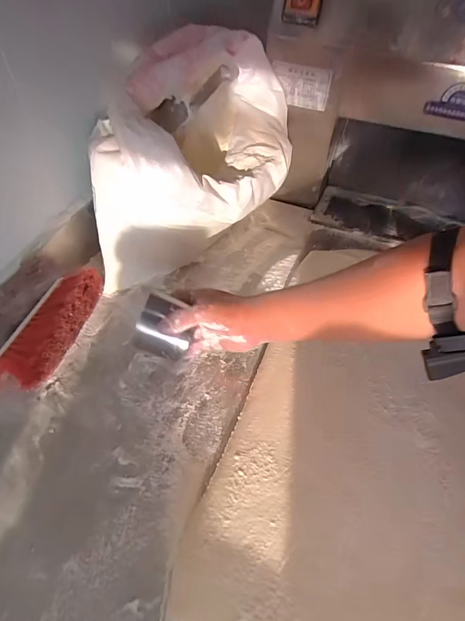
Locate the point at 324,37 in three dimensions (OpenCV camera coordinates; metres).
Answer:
(0.147, -0.431, 0.666)

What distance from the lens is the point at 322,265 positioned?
2.295 ft

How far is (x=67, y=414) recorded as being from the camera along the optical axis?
1.732ft

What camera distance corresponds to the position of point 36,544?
417 millimetres

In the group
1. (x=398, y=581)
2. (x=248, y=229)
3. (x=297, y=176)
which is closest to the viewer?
(x=398, y=581)

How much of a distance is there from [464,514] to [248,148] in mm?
625

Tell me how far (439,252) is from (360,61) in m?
0.515

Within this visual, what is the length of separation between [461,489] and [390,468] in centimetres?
8.4

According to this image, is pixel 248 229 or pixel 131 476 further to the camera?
pixel 248 229

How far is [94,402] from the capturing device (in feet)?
1.771

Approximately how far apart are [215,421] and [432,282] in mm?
314

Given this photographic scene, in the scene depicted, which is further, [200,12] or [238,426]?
[200,12]

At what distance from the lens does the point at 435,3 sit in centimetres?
79.5

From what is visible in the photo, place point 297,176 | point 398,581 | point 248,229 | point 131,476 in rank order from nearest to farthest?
1. point 398,581
2. point 131,476
3. point 248,229
4. point 297,176

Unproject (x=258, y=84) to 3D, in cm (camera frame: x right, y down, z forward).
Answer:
(4.3, -37.7, 69.8)

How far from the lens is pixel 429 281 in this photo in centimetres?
36.7

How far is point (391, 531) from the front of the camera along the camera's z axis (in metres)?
0.413

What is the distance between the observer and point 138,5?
2.833ft

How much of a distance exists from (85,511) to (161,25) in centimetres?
96.4

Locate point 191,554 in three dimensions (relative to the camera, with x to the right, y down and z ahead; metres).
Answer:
(-0.044, 0.261, 0.391)

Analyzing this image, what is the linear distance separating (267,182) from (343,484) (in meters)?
0.457

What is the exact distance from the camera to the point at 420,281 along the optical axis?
0.386 meters

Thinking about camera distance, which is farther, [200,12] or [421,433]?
[200,12]
